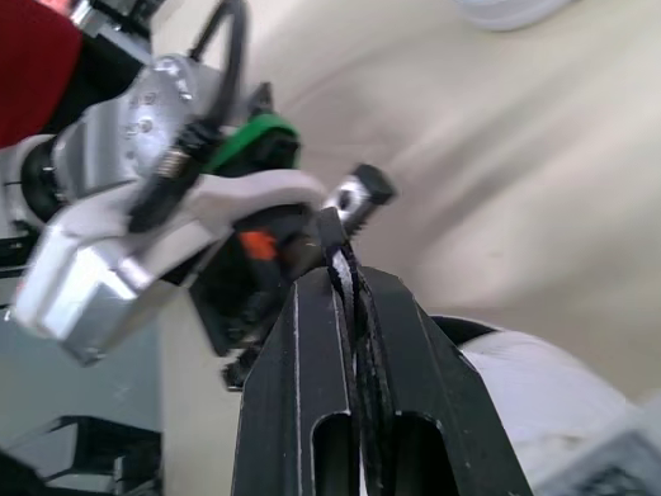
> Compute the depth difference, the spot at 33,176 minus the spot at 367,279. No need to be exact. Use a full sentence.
The depth of the spot at 33,176 minus the depth of the spot at 367,279 comes out to 209mm.
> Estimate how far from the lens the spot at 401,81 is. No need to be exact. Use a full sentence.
The camera sees the spot at 401,81 at a depth of 266mm.
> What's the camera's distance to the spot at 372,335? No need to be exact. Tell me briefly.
The scene depth at the spot at 372,335 is 72mm.
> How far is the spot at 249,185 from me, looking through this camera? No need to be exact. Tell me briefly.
The scene depth at the spot at 249,185 is 166mm.
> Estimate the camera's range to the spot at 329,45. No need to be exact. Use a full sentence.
The camera's distance to the spot at 329,45 comes out to 331mm.
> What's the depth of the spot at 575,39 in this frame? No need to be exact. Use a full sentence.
The camera's distance to the spot at 575,39 comes out to 204mm.
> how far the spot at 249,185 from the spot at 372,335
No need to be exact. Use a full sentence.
distance from the spot at 249,185 to the spot at 372,335 is roughly 105mm
